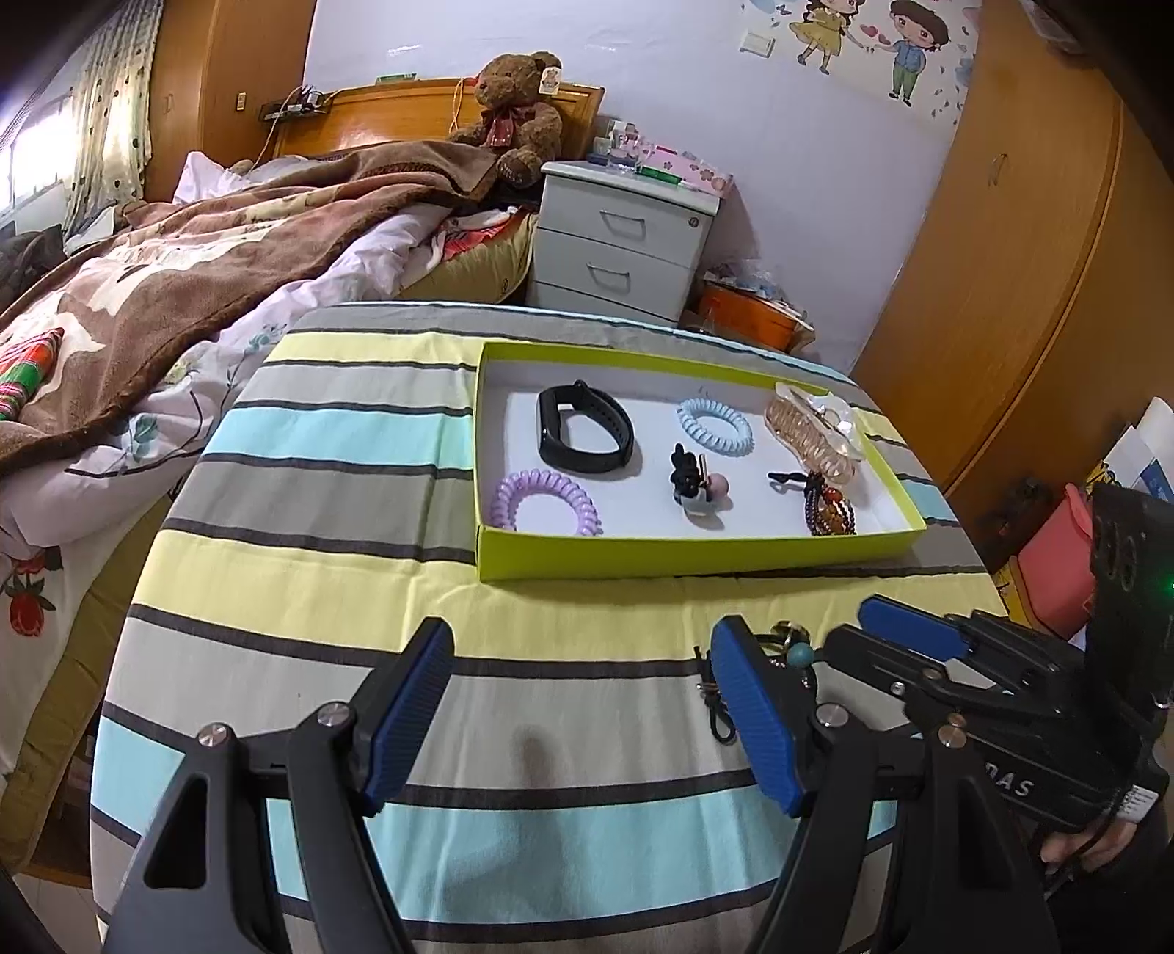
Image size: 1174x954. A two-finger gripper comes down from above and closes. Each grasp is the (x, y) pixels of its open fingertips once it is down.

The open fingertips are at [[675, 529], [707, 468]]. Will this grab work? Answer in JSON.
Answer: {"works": true}

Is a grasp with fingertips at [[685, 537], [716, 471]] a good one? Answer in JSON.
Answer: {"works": true}

